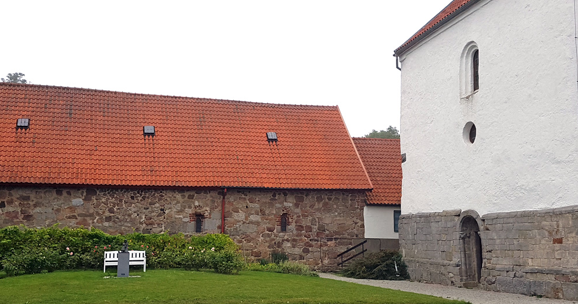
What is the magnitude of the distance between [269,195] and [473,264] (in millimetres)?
7102

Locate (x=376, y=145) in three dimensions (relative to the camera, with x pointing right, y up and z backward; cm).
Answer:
(355, 27, -2540)

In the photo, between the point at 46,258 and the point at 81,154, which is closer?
the point at 46,258

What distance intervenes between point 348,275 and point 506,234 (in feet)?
19.3

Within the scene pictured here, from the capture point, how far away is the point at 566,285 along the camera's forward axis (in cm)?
1245

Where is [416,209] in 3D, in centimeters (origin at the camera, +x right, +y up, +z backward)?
(386, -175, -1892)

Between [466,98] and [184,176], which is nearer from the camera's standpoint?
[466,98]

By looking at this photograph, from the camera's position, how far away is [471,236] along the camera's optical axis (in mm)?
16438

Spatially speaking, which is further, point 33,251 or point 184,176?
point 184,176

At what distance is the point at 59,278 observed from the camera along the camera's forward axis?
1376 cm

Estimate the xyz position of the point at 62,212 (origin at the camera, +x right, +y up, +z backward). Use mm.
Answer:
(-6690, -1793, -18600)

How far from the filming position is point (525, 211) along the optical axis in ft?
45.5

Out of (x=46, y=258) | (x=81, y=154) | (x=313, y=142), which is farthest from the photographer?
(x=313, y=142)

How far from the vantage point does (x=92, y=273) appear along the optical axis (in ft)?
48.6

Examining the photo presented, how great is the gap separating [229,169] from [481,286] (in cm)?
889

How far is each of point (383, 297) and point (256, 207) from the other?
8.93 meters

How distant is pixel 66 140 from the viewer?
20032mm

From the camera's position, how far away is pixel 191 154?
68.7 ft

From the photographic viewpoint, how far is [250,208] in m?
20.4

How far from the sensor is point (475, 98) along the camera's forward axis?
52.6ft

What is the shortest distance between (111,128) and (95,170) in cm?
231

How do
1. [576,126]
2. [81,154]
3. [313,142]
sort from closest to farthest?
[576,126], [81,154], [313,142]

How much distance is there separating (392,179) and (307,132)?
361 centimetres
